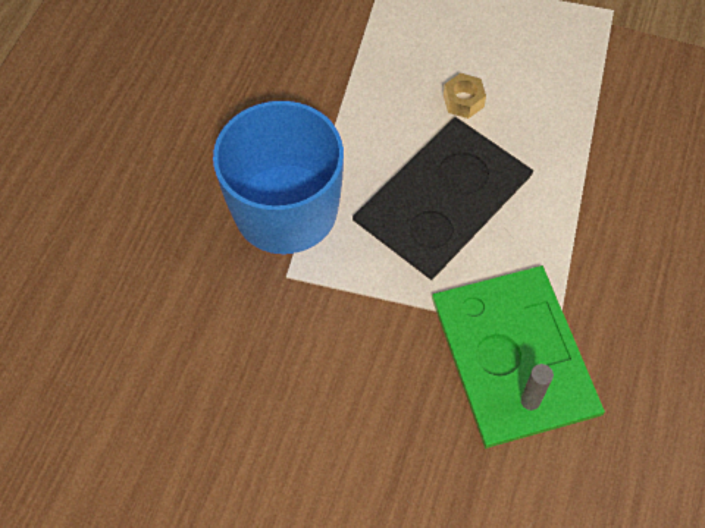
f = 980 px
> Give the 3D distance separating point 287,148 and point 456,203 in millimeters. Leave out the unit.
144
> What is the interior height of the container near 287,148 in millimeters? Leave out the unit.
76
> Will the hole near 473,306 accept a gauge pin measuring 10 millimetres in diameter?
Yes
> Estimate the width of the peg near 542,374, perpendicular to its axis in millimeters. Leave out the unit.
15
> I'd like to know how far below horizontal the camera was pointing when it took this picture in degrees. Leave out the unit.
62
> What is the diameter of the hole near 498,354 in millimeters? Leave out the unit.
34
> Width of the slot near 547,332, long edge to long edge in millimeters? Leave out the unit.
20
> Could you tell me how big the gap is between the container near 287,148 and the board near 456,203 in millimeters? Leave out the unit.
12
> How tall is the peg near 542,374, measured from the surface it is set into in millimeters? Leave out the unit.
53
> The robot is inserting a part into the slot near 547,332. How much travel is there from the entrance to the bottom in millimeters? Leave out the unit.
4
